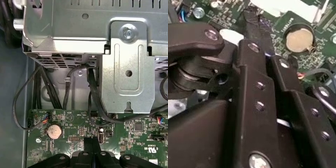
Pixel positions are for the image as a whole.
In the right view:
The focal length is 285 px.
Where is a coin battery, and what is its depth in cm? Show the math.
Position in the image: (299, 39)
Edge pixels: (285, 38), (314, 38)
Apparent size = 314 − 285 = 29 px
Physical size ≈ 2.0 cm
Distance = focal length × physical size / apparent size = 285 × 2.0 / 29 = 19.7 cm
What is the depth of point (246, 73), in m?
0.097
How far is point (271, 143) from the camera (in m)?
0.071
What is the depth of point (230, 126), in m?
0.075
